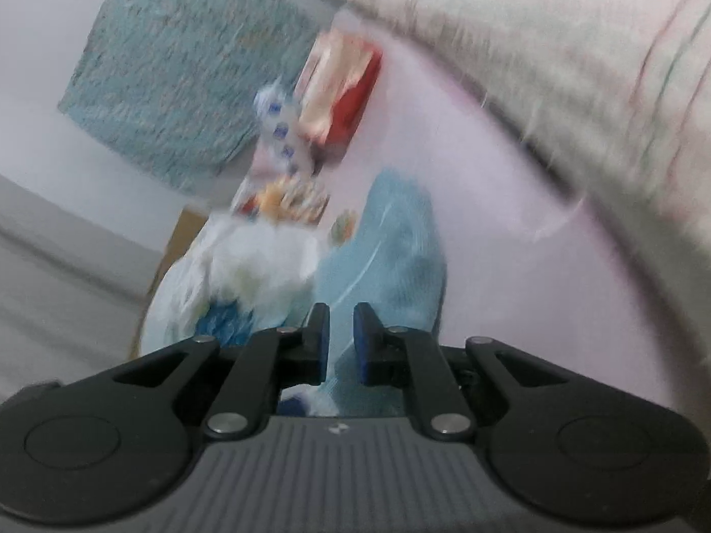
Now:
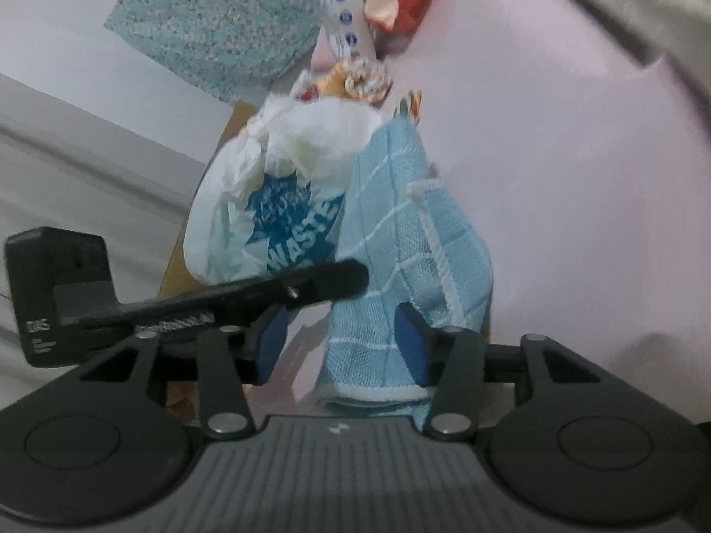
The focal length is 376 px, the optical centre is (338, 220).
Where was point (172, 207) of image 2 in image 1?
[127, 295]
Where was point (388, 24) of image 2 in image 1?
[322, 137]
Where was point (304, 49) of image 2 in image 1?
[251, 134]
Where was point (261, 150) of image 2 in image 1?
[205, 277]
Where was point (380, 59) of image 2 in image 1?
[316, 170]
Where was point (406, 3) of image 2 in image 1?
[339, 113]
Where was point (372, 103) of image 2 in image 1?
[309, 221]
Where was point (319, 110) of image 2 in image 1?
[257, 237]
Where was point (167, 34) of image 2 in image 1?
[118, 118]
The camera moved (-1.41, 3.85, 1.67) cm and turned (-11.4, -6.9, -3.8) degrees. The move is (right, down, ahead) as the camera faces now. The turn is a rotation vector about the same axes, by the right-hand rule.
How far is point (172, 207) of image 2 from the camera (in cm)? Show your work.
Same point in image 1: (127, 295)
Lens distortion: too large to triangulate
Depth: about 187.8 cm
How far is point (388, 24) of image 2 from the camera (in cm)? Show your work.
Same point in image 1: (322, 137)
Lens distortion: too large to triangulate
Depth: about 33.5 cm
